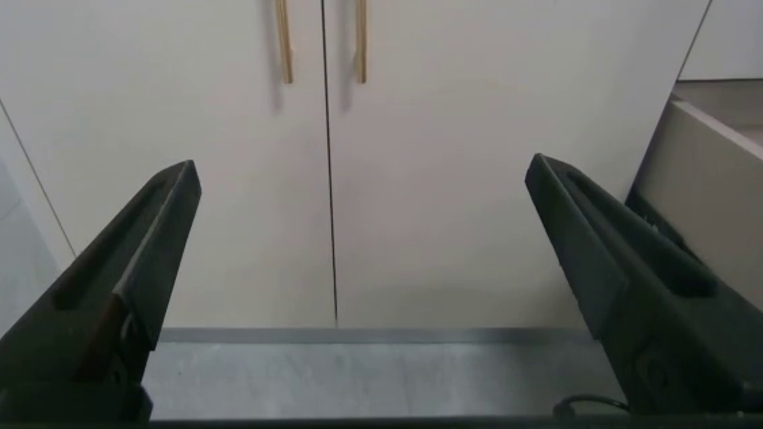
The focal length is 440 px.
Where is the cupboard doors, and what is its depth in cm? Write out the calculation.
Position in the image: (470, 146)
Edge pixels: (332, 135), (651, 135)
Span in pixels = 651 - 332 = 319 px
Actual span ≈ 40.7 cm
Distance from the camera = focal length × actual span / span in pixels = 440 × 40.7 / 319 = 56.1 cm
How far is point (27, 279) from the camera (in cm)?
63.9
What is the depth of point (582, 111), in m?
0.540
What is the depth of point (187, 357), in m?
0.847
